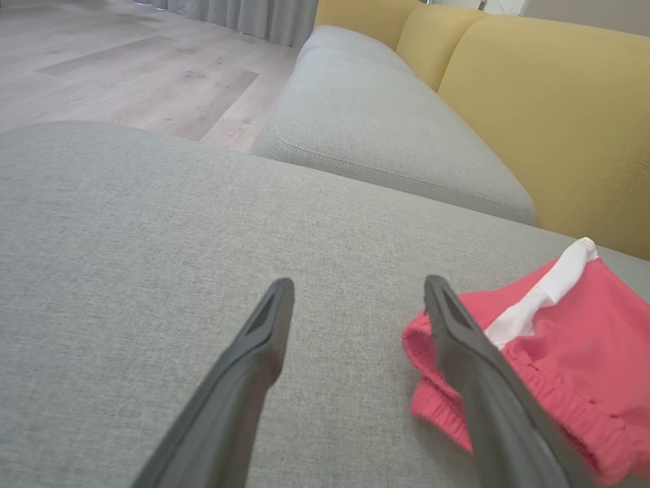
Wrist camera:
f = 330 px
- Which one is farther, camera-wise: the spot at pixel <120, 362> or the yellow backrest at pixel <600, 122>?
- the yellow backrest at pixel <600, 122>
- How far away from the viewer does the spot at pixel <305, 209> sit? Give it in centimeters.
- 31.1 cm
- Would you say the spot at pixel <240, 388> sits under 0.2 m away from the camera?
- yes
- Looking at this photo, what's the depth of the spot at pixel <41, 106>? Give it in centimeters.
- 115.8 cm
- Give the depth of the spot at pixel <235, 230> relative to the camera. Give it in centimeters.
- 26.1 cm
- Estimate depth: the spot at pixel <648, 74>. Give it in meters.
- 0.508 m
